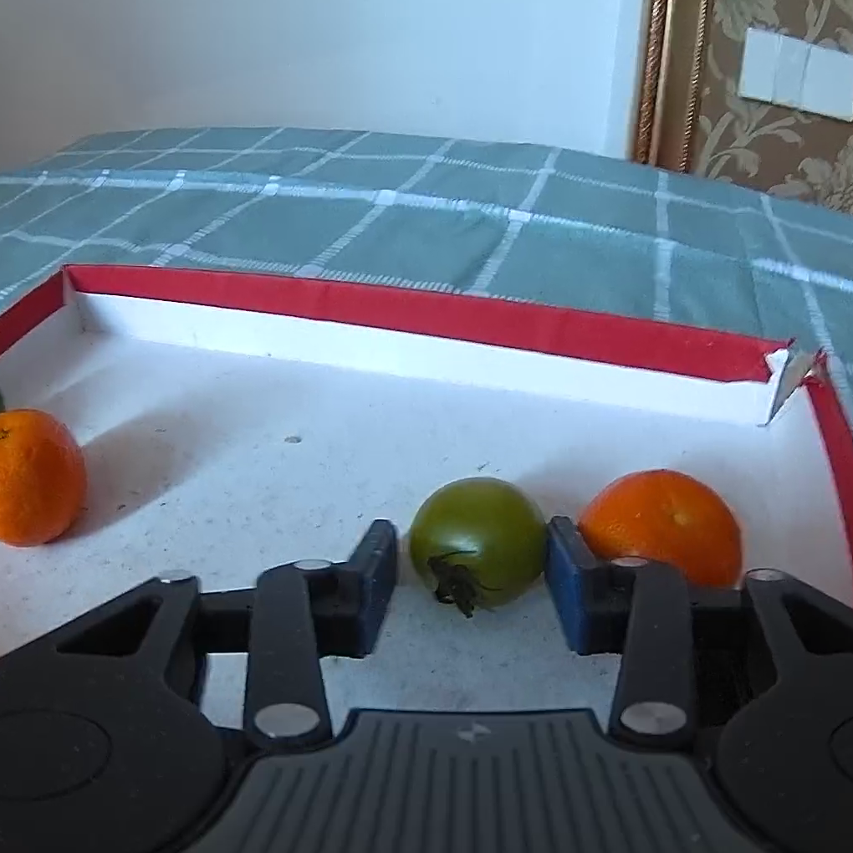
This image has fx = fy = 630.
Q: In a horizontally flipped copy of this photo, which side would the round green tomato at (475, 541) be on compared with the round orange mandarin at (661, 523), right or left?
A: right
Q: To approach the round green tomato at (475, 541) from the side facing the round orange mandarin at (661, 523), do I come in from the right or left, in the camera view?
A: right
